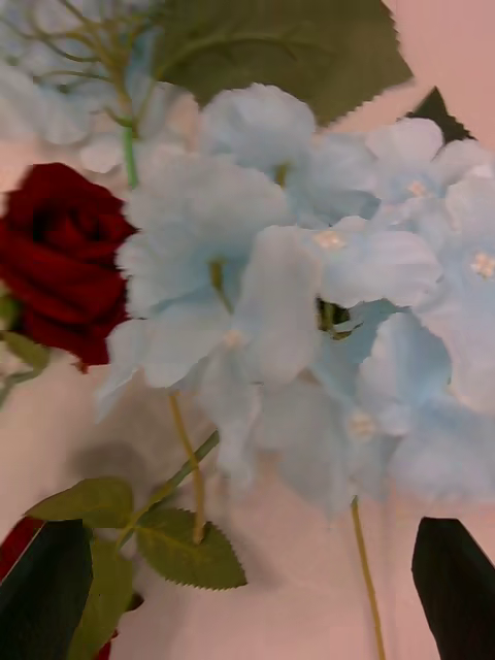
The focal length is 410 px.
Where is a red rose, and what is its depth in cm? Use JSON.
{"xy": [59, 243], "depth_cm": 17.7}
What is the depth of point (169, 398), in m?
0.227
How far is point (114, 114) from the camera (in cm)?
22.7
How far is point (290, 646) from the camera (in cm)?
20.7
